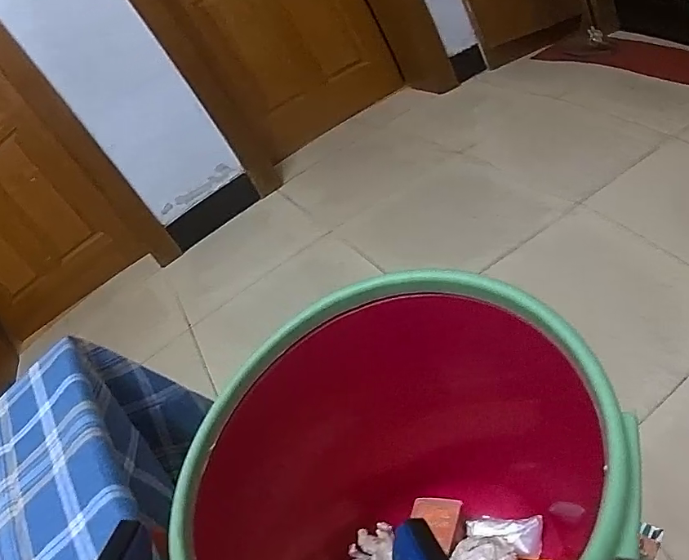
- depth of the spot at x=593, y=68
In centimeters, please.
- 176.4 cm
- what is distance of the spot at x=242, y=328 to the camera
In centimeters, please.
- 129.5 cm
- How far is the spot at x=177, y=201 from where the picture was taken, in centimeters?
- 172.6 cm
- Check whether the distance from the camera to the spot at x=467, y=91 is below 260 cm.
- yep
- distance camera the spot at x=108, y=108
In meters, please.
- 1.473 m
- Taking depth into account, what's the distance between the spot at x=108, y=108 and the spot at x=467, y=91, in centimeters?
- 135.1 cm
